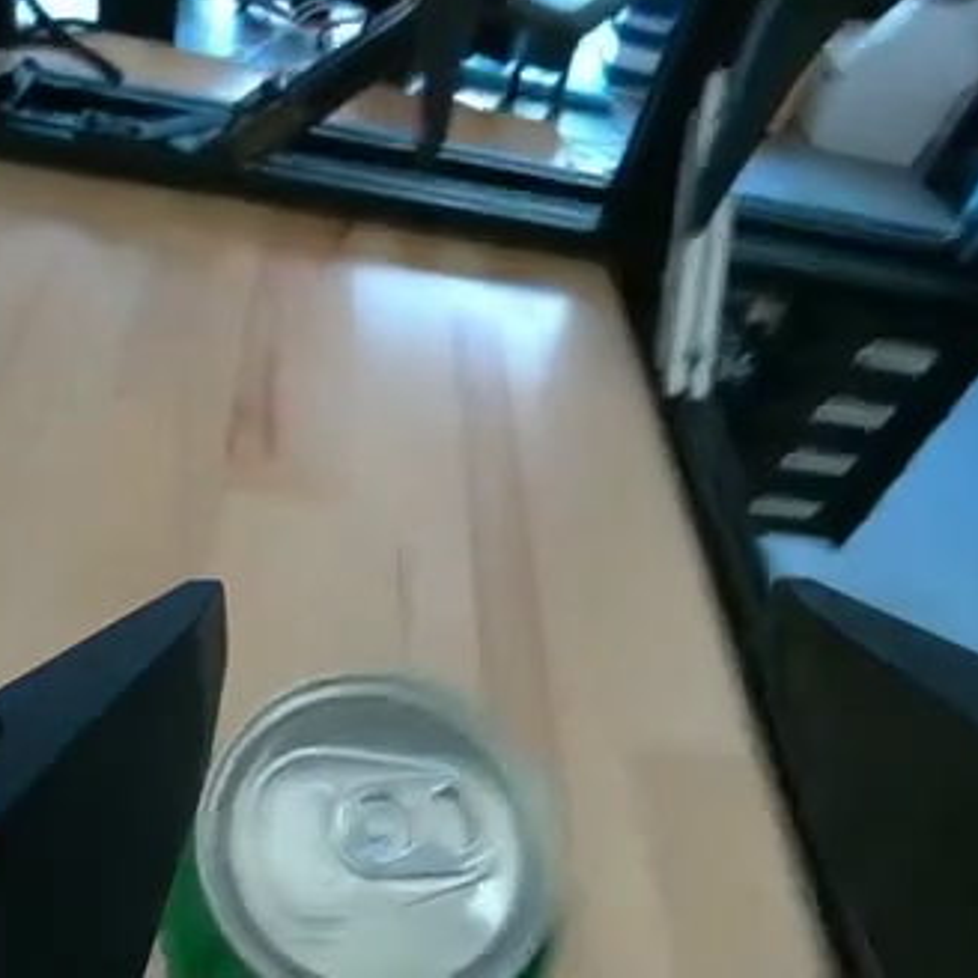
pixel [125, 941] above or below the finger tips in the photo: below
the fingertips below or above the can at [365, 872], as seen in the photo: above
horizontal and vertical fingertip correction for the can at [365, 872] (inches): left by 0.6, down by 2.0
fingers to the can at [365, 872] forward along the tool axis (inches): 0.6
